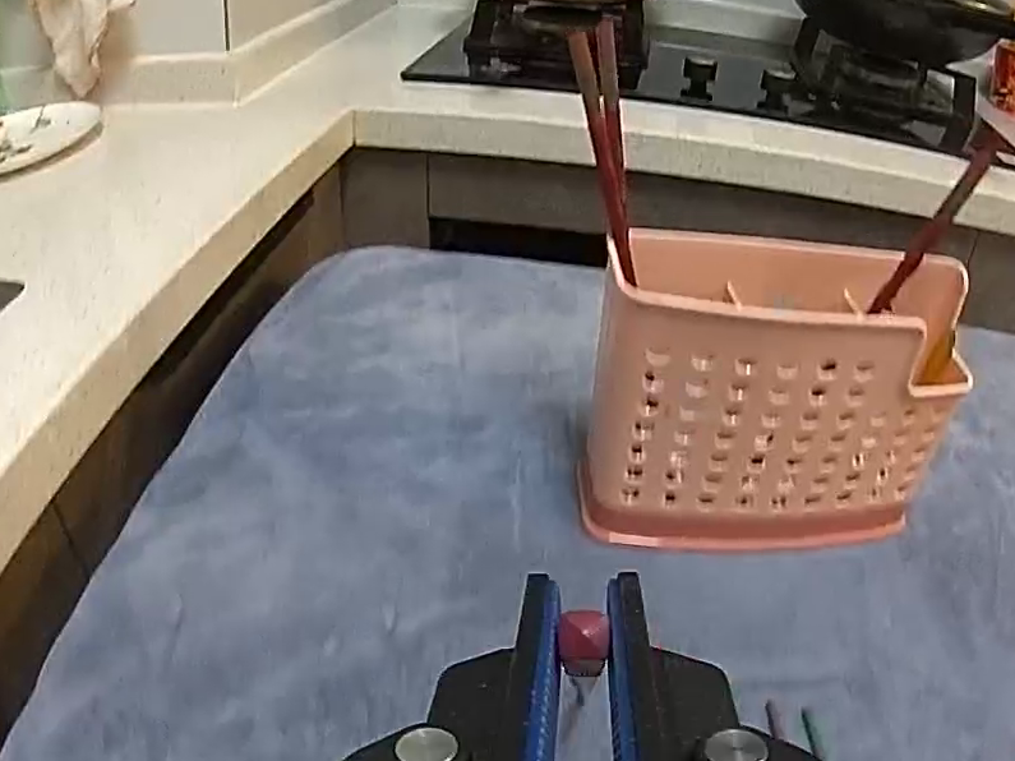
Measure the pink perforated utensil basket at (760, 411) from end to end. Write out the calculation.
Physical size ≈ 16.0 cm
Endpoints: (764, 550), (791, 243)
Apparent size = sqrt((791 - 764)^2 + (550 - 243)^2) = 308 px
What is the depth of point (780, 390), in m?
0.342
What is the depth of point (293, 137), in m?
0.660
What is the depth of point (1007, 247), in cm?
77.7
